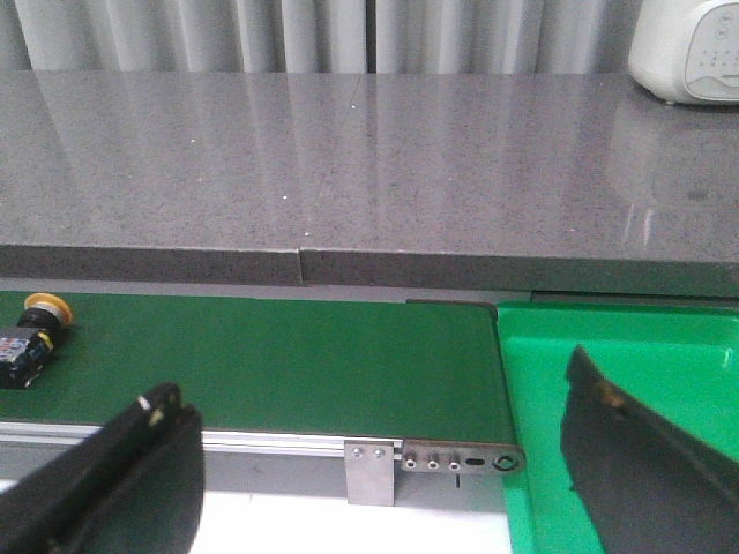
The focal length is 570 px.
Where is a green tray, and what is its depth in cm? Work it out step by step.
Pixel: (266, 366)
Endpoints: (55, 356), (501, 374)
Size in the image = √((501 − 55)² + (374 − 356)²) = 446 px
Real size ≈ 35.2 cm
Distance from the camera = focal length × real size ÷ size in the image = 570 × 35.2 ÷ 446 = 45.0 cm
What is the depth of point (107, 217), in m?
0.60
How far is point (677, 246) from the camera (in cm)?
52.9
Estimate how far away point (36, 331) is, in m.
0.45
